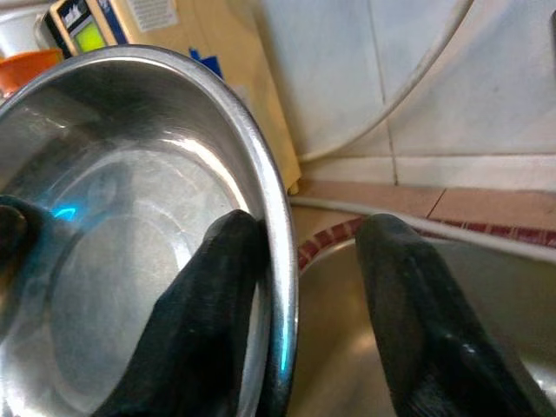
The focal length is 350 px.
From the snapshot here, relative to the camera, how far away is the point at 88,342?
0.429 ft

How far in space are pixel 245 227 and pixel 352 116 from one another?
0.34 m

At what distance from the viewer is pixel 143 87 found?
0.395 feet

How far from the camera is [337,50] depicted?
1.235 feet

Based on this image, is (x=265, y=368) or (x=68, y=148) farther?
(x=68, y=148)

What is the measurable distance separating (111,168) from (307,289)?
240mm

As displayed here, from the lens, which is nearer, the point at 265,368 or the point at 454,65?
the point at 265,368

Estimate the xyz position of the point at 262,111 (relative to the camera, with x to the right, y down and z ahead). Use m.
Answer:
(-0.017, -0.106, 0.398)

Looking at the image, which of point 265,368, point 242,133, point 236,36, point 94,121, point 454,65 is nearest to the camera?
point 265,368

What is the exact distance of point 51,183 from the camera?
0.15m

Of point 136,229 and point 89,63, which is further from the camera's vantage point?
point 136,229

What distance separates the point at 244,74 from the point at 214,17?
6.0 cm

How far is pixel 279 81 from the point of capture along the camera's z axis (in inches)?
17.38

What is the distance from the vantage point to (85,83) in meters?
0.13

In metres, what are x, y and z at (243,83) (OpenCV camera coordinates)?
(-0.035, -0.127, 0.367)

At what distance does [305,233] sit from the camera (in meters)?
0.38

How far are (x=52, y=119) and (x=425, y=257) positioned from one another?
0.15 metres

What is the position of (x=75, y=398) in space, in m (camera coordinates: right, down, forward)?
(-0.073, 0.071, 0.127)

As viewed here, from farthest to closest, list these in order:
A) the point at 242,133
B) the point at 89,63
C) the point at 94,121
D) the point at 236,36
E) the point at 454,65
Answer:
the point at 236,36 → the point at 454,65 → the point at 94,121 → the point at 89,63 → the point at 242,133

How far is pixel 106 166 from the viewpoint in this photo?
0.16 m

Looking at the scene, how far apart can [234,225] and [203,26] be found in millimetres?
297

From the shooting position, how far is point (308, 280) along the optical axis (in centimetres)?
34.8

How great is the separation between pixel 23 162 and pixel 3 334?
69 mm
